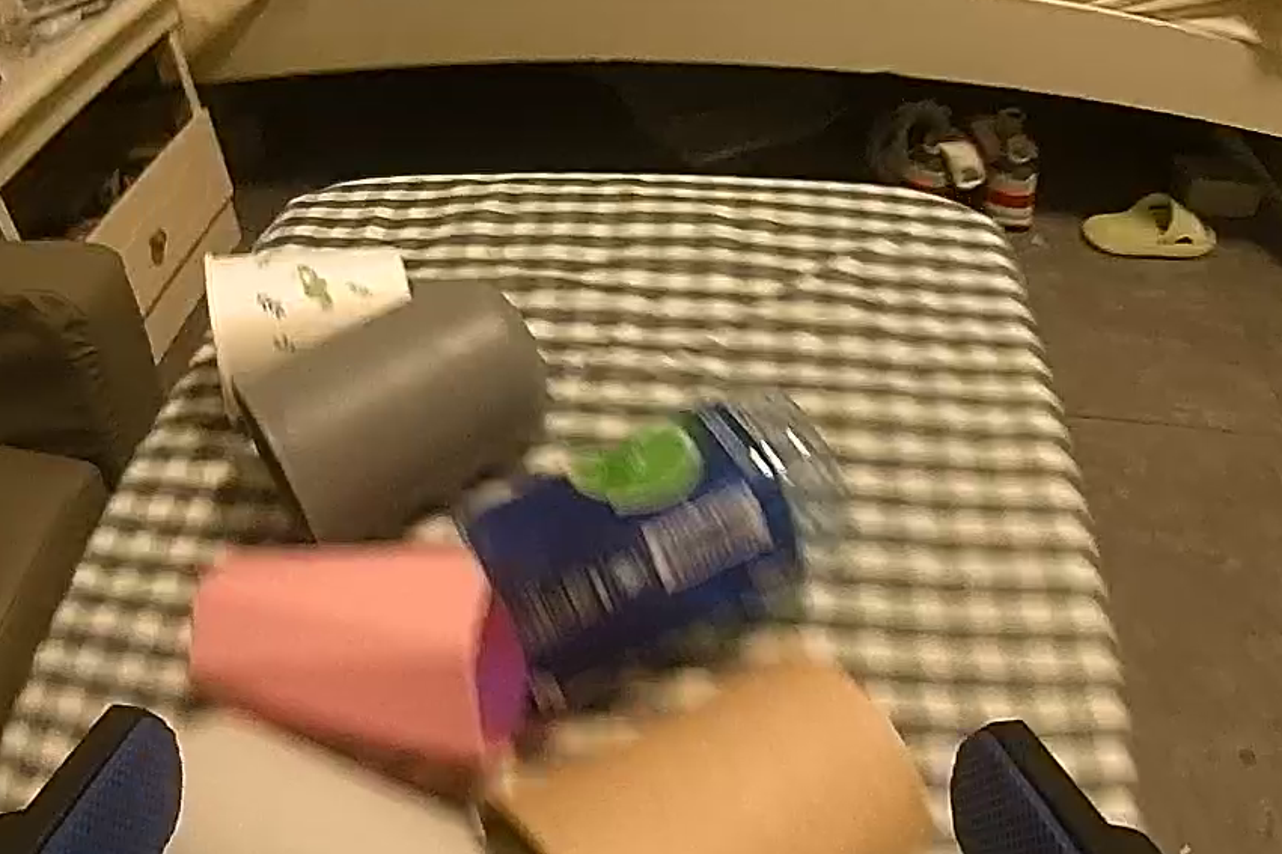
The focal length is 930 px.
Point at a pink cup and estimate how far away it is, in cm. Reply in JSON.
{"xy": [347, 651], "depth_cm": 24.5}
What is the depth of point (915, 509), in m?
0.329
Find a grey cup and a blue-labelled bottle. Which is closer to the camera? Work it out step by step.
Grey cup: at (407, 402), depth ~ 31.0 cm
Blue-labelled bottle: at (648, 553), depth ~ 25.6 cm
Comparison: 25.6 < 31.0
Closer: blue-labelled bottle
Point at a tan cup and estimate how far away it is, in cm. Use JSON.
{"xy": [722, 839], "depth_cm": 18.2}
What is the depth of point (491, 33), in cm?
114.0
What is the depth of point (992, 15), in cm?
99.8
